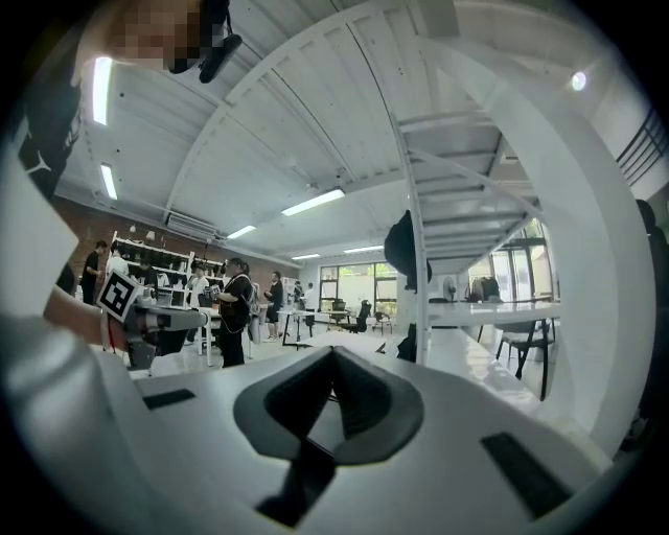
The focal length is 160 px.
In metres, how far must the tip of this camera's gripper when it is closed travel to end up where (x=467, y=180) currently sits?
1.375

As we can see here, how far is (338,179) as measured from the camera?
2.374m

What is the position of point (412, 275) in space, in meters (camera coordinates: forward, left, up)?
(0.502, -0.254, -0.024)

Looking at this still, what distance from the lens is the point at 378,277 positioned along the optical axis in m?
5.108

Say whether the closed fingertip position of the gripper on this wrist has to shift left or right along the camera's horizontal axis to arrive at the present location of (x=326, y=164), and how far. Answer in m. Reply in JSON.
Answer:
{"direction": "left", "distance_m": 0.154}

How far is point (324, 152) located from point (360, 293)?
4.011 meters

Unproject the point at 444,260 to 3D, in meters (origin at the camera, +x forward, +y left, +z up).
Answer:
(1.368, -1.057, 0.076)

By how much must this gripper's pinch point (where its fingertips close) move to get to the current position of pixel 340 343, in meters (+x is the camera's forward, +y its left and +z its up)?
(1.344, -0.034, -0.684)

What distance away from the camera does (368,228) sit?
412.3cm

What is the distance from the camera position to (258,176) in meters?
2.220

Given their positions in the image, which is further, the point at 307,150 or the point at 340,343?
the point at 307,150

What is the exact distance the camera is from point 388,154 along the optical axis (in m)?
1.816

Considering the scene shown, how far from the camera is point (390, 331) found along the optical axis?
491.8 centimetres

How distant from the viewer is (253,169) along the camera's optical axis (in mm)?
2073

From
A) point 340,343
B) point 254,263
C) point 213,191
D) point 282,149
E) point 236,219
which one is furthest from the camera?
point 254,263

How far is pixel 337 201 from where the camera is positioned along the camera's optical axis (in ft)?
9.613

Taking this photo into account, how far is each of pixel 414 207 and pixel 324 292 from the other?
4730mm

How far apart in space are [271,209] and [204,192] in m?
1.460

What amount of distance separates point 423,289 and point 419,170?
2.820ft

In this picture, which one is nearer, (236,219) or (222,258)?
(236,219)

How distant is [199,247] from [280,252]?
2.527 meters

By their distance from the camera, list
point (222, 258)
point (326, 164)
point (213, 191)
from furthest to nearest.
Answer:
point (222, 258) > point (213, 191) > point (326, 164)

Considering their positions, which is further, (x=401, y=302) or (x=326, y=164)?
(x=401, y=302)

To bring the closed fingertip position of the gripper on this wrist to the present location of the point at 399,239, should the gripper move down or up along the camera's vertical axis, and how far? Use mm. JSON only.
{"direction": "up", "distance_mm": 157}

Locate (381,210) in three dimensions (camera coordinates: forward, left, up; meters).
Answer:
(3.231, -0.948, 1.262)

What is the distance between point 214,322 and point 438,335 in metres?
3.137

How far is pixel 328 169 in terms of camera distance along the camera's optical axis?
216.8 centimetres
